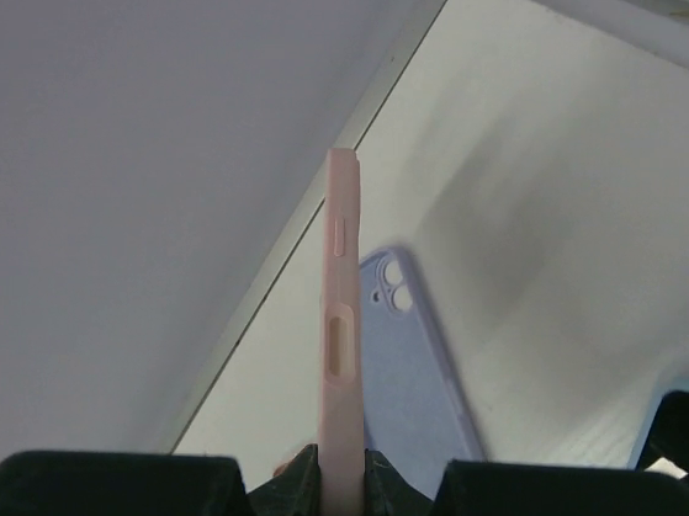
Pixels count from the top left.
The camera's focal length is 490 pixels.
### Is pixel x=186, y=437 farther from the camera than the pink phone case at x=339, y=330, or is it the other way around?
pixel x=186, y=437

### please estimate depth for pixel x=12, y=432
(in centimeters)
44.3

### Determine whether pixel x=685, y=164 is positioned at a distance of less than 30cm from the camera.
yes

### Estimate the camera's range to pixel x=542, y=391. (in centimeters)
22.6

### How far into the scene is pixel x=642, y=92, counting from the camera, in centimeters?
19.9

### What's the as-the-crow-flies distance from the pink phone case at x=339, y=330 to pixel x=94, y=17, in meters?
0.227

